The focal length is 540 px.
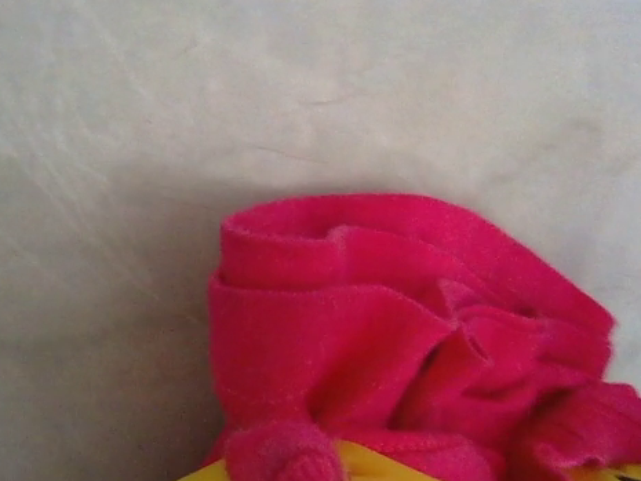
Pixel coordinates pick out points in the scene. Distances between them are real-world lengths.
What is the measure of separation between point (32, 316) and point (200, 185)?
0.116 ft

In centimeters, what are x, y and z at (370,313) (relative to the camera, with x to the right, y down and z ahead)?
(0.9, 1.4, 10.1)

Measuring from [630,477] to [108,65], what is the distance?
168mm

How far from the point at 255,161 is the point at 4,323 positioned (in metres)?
0.051

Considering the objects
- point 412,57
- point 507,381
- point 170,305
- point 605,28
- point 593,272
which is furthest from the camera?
point 593,272

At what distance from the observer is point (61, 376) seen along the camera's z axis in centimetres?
9.0

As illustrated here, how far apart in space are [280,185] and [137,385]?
0.047m

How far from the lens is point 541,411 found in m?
0.150

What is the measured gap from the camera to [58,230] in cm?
8.4

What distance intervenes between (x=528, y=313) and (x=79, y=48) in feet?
0.416

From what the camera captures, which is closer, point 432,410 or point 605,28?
point 432,410

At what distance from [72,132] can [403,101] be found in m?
0.071

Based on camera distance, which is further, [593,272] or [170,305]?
[593,272]

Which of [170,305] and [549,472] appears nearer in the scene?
[170,305]

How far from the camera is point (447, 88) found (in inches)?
5.12

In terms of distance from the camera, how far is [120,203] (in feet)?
0.291

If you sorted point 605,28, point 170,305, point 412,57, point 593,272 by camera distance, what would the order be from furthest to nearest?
point 593,272 > point 605,28 > point 412,57 > point 170,305

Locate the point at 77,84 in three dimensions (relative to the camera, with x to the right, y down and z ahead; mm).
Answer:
(-36, -23, 80)

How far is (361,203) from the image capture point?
0.382ft

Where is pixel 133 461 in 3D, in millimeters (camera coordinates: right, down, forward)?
(-37, 44, 104)

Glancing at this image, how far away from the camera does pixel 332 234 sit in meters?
0.106

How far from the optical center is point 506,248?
0.144 m

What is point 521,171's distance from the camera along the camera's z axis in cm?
16.0
